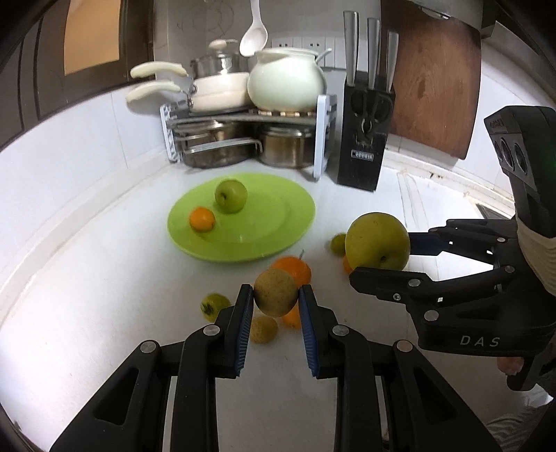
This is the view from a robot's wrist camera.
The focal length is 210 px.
- How far away from the viewer does the small brown fruit near x=276, y=292 sit? Roughly is fine.
- 11 cm from the camera.
- Tell me the distance from the viewpoint to the point at x=166, y=206. Roughly is fine.
- Close to 36 cm.
- Identify the one closer to the camera: the green plate near x=299, y=212 or the point at x=231, y=124.
- The green plate near x=299, y=212, I think.
- The point at x=124, y=385 — depth? Roughly is fine.
- The point at x=124, y=385 sits about 4 cm away.
- What's the camera's distance to the point at x=284, y=232? Roughly is fine.
- Estimated at 28 cm.
- Where along the depth axis is the point at x=273, y=303, counting from the camera? Roughly is fine.
- The depth is 11 cm.
- From the camera's point of view, is the point at x=391, y=102 more than 19 cm away? (Y/N)
- Y
- From the camera, how far is the point at x=290, y=144? Roughly is fine.
- Around 42 cm.
